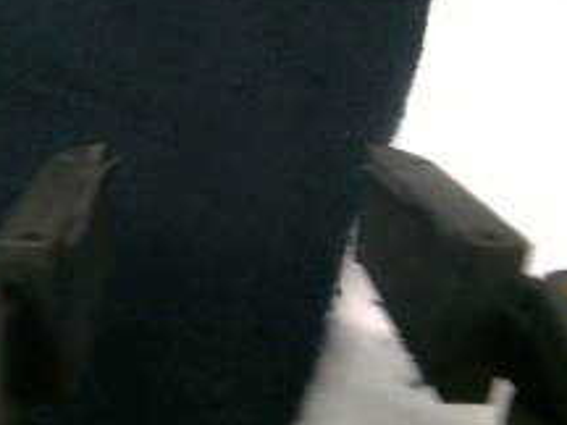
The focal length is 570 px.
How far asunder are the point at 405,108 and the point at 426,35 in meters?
0.031

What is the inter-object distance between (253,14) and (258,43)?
0.013m

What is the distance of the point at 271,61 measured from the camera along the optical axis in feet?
0.590

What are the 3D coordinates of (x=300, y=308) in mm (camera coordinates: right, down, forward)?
(3, 21, 131)

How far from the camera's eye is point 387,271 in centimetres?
9.8

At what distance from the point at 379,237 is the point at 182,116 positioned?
3.40 inches

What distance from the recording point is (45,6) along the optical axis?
191 millimetres

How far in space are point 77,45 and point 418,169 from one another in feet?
0.431

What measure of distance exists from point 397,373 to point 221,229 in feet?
0.175

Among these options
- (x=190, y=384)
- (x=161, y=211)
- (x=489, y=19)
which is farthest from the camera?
(x=489, y=19)

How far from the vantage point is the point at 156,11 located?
0.188 meters

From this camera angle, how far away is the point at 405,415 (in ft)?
0.455

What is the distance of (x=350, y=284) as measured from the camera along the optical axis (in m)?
0.139

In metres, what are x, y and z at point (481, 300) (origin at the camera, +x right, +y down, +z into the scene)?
(0.025, 0.011, 0.079)

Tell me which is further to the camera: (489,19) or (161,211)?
(489,19)

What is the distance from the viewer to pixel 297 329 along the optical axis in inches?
5.08

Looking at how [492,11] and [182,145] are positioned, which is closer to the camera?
[182,145]

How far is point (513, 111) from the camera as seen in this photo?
0.552 ft

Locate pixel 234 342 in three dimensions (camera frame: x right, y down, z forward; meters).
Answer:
(-0.011, 0.028, 0.126)

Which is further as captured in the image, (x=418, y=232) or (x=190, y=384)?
(x=190, y=384)

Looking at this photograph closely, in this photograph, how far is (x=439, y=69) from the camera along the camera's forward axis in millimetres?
177

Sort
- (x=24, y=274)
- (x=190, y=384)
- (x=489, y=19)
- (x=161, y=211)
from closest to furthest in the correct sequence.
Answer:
(x=24, y=274) → (x=190, y=384) → (x=161, y=211) → (x=489, y=19)

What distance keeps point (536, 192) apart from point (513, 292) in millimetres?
87
